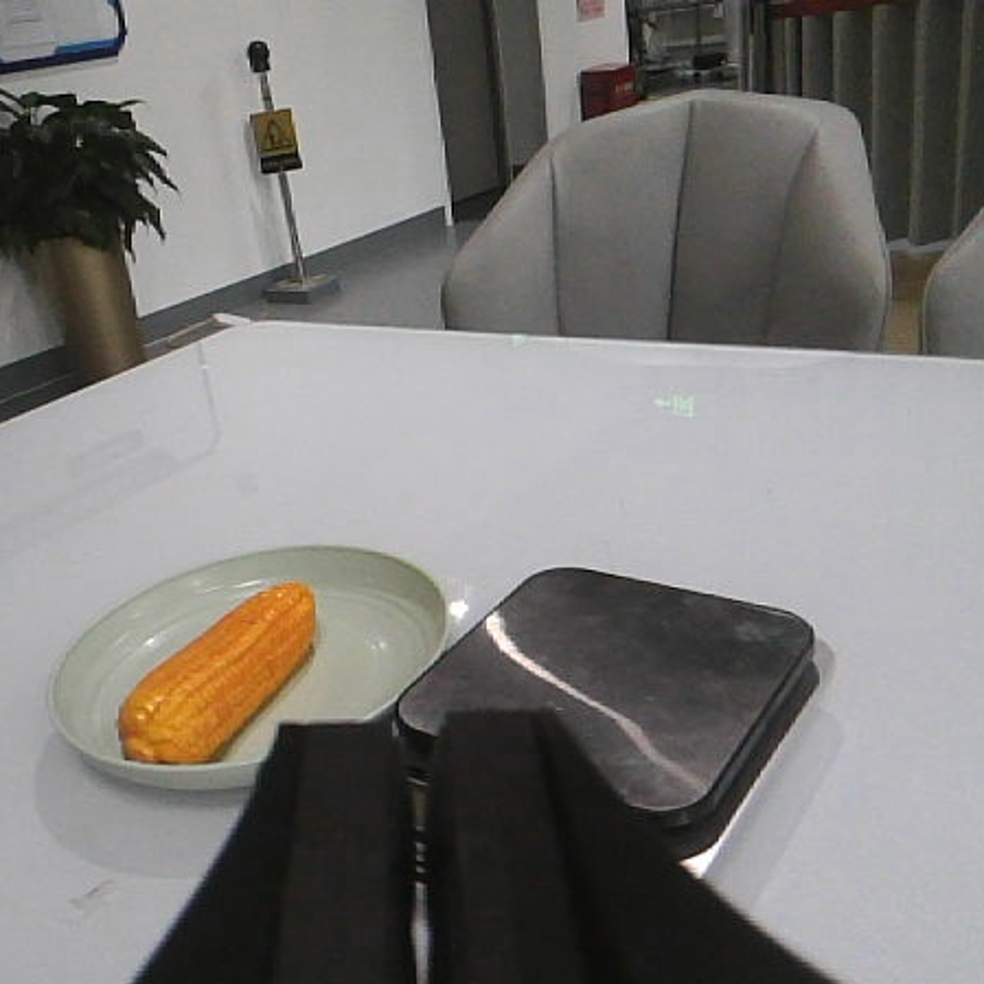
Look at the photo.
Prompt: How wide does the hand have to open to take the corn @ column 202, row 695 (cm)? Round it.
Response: 4

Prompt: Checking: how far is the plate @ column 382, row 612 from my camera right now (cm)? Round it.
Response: 57

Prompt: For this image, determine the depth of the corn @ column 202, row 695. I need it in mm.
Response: 471

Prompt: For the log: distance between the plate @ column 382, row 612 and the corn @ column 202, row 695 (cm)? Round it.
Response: 13

